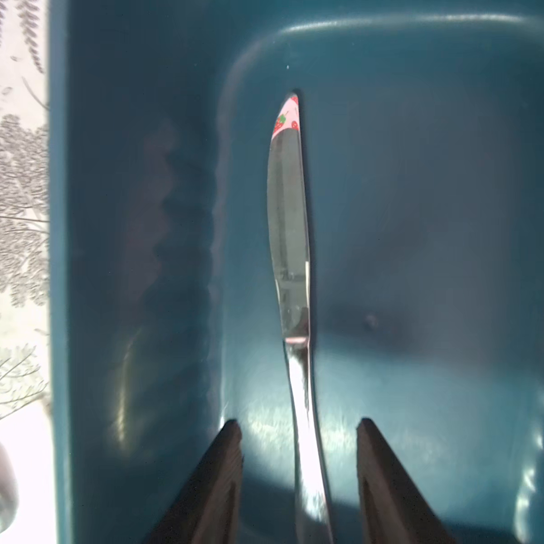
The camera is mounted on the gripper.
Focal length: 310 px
Is there more horizontal room between the blue tub @ (522, 137) and the right edge of the photo than between it and the left edge? Format: JSON

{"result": "no"}

Scanning this image left to right, as in English, would you reach the blue tub @ (522, 137) after or before the centre? Format: JSON

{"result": "after"}

